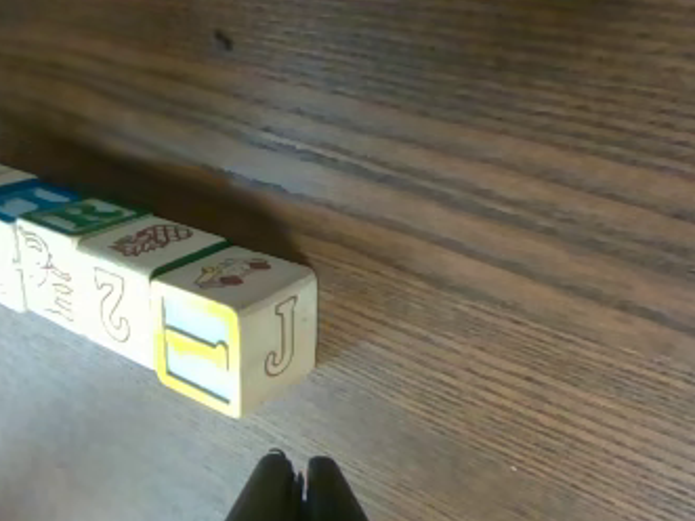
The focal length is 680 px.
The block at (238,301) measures 4.0 cm across.
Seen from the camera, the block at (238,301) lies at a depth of 15.6 cm.
